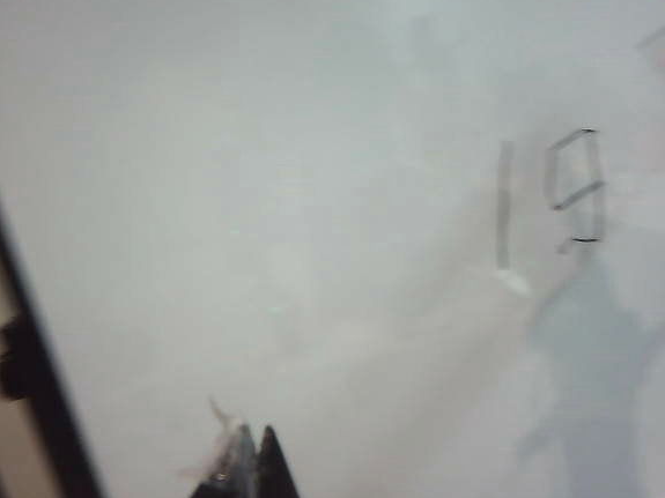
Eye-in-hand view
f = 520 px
- How far are the tips of the gripper jaws from the whiteboard at pixel [270, 170]?
- 412 mm
